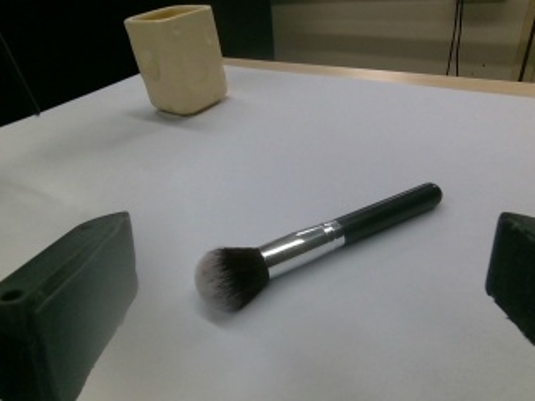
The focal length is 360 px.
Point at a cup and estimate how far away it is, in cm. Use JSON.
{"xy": [173, 35], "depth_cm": 38.3}
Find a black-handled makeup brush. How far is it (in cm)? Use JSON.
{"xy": [236, 271], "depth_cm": 19.1}
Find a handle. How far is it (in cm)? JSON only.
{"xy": [371, 219], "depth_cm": 22.2}
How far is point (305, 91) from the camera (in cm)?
45.3
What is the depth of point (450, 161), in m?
0.285
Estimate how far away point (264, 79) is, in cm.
51.1
